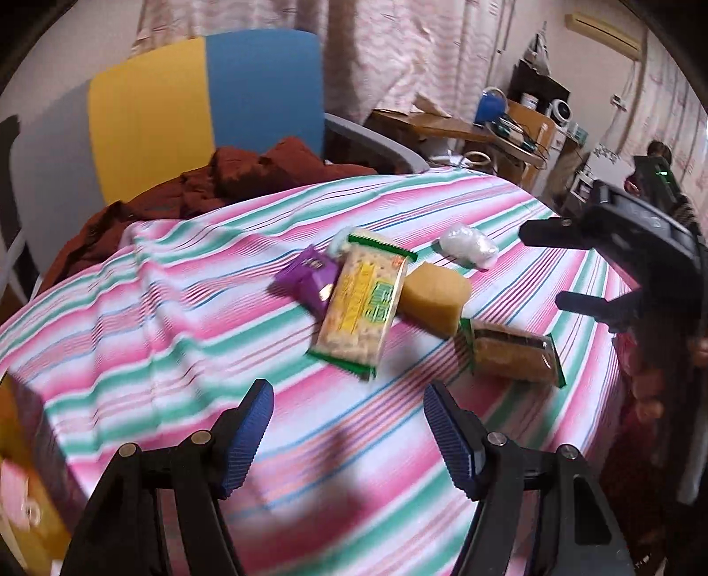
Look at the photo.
For the striped tablecloth at 186,336 and the surface at 159,116, whose distance to the camera is larger? Answer in a sentence. I think the surface at 159,116.
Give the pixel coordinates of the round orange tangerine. There isn't a round orange tangerine in this view.
What's the camera's distance to the brown cracker pack? In cm, please. Round it. Answer in a sentence. The depth is 20cm.
Estimate how far from the lens the surface at 545,383 is. In cm, please. Round it. Tell me briefly. Roughly 20cm from the viewpoint.
What's the 3D distance the surface at 301,388 to the yellow-green cracker pack at 361,305? In cm, please. Round it. Tell me briefly. Close to 7cm.
camera to the surface at 536,172 distance pls
In cm, please. Round it. Tell me briefly. About 140cm.
I want to know how far the chair at 199,115 is from the surface at 415,79. In cm, please. Round it. Tell me briefly. Close to 76cm.
